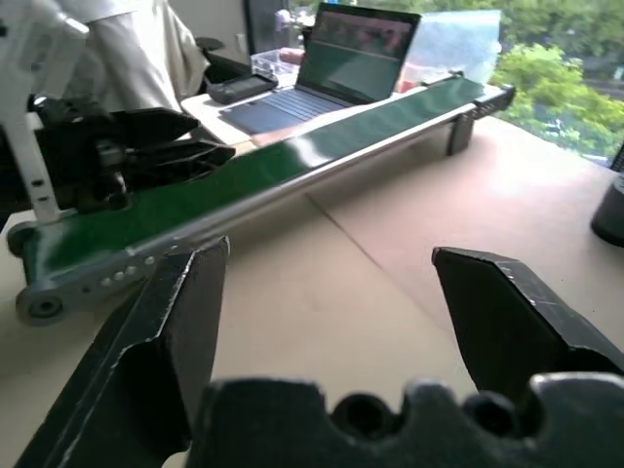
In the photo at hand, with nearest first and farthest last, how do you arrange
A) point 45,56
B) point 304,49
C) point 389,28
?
point 45,56, point 389,28, point 304,49

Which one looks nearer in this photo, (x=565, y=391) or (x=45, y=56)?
(x=565, y=391)

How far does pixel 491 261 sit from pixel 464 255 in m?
0.011

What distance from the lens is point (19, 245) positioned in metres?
0.307

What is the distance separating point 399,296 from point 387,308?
1.7 cm

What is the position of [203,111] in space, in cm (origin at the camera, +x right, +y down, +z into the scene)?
(-22.8, -26.3, 83.3)

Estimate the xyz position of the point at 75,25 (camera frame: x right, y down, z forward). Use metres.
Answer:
(-0.120, -0.107, 0.197)

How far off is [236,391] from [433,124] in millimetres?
457

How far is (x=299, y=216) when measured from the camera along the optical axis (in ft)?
1.475

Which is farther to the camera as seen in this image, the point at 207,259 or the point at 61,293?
the point at 61,293

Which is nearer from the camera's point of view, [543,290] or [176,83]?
[543,290]

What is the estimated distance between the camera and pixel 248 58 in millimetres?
1149

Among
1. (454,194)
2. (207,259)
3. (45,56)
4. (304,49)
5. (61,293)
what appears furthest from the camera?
(304,49)

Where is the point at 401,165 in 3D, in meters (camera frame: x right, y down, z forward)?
(0.120, -0.089, 0.506)

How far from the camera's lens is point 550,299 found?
0.067 meters

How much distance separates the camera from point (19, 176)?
25.2 cm

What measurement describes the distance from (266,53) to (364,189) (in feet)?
2.549

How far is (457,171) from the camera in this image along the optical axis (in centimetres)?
48.4

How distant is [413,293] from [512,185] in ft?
0.680

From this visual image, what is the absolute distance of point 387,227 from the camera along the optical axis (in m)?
0.421

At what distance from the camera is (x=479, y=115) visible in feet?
1.604

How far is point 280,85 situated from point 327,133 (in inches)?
20.17

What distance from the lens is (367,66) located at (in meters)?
0.747
